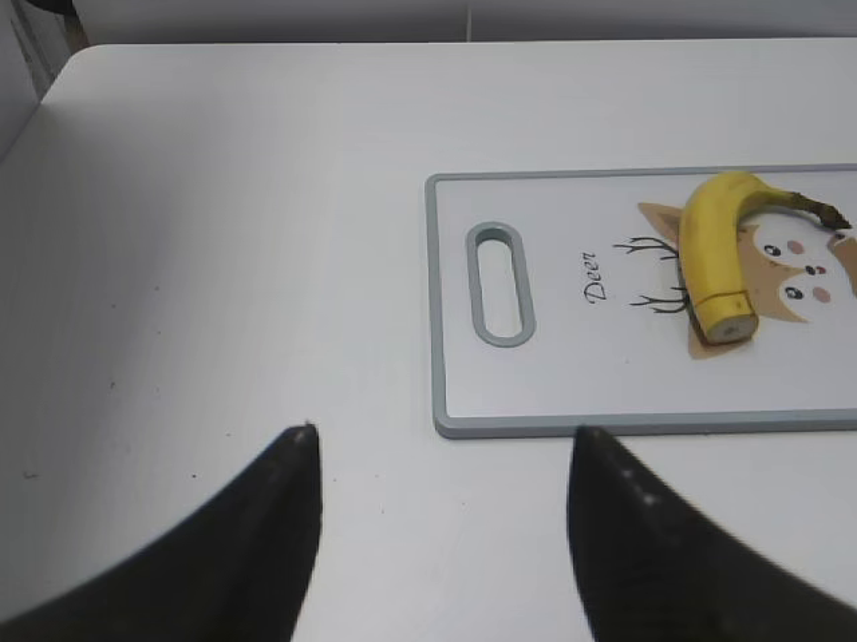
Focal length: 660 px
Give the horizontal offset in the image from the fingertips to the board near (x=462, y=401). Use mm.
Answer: To line the gripper up with the board near (x=462, y=401), it needs to move 14 millimetres to the right.
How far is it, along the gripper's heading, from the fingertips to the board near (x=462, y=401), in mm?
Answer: In the pointing direction, the distance still to close between the jaws and the board near (x=462, y=401) is 241 millimetres.
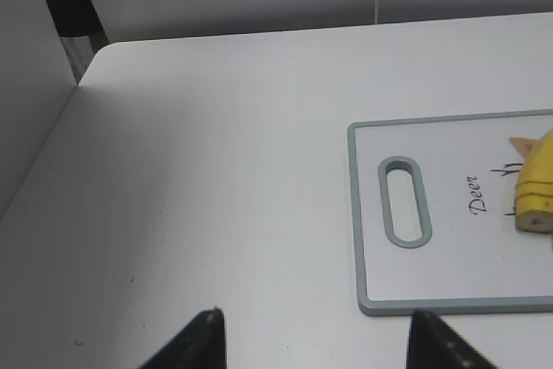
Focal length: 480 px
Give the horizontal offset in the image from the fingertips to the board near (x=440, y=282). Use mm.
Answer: To line the gripper up with the board near (x=440, y=282), it needs to move 103 millimetres to the right.
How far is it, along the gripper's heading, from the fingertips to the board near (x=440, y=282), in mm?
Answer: In the pointing direction, the distance still to close between the jaws and the board near (x=440, y=282) is 240 millimetres.
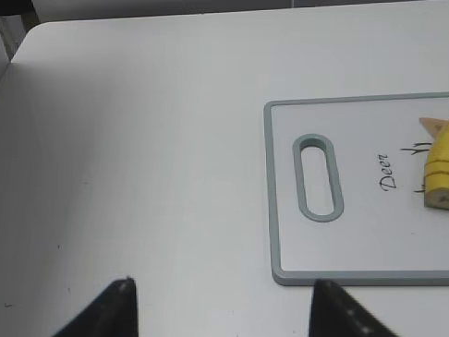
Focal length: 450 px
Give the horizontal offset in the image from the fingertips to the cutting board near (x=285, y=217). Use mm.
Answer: To line the gripper up with the cutting board near (x=285, y=217), it needs to move 61 millimetres to the right.
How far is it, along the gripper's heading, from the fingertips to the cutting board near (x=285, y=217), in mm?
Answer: In the pointing direction, the distance still to close between the jaws and the cutting board near (x=285, y=217) is 277 millimetres.
